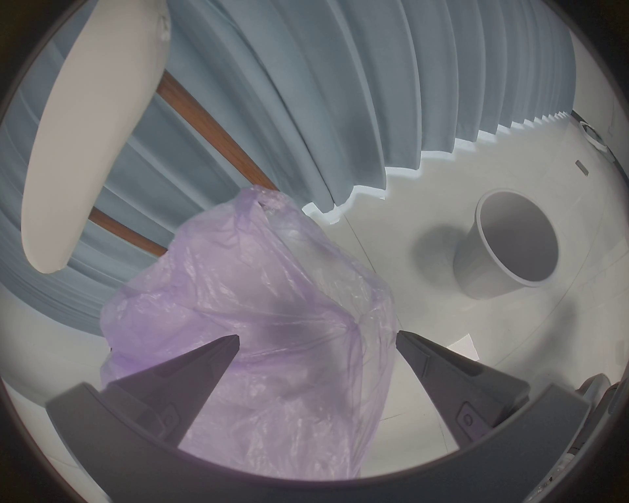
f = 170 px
<question>Can you tell how far the spot at column 286, row 174 is from the camera? Reply in plain English.</question>
<answer>Measured from the camera, the spot at column 286, row 174 is 22.8 inches away.</answer>
<question>Can you tell how far the spot at column 386, row 194 is from the camera? Reply in plain English.</question>
<answer>Measured from the camera, the spot at column 386, row 194 is 25.4 inches away.</answer>
<question>Can you tell how far the spot at column 336, row 217 is from the camera? Reply in plain English.</question>
<answer>Measured from the camera, the spot at column 336, row 217 is 27.2 inches away.</answer>
<question>Can you tell how far the spot at column 447, row 121 is from the camera? Reply in plain English.</question>
<answer>Measured from the camera, the spot at column 447, row 121 is 17.6 inches away.</answer>
<question>Can you tell how far the spot at column 331, row 149 is from the camera? Reply in plain English.</question>
<answer>Measured from the camera, the spot at column 331, row 149 is 19.2 inches away.</answer>
<question>Can you tell how far the spot at column 216, row 111 is from the camera? Reply in plain English.</question>
<answer>Measured from the camera, the spot at column 216, row 111 is 12.3 inches away.</answer>
<question>Estimate, in the real 3D scene, the distance from the spot at column 386, row 194 to the spot at column 208, row 201. Reply in plain English.</question>
<answer>From the spot at column 386, row 194 to the spot at column 208, row 201 it is 26.5 inches.</answer>
<question>Depth to the spot at column 208, row 201, please. Reply in plain English.</question>
<answer>Seen from the camera, the spot at column 208, row 201 lies at a depth of 20.2 inches.</answer>
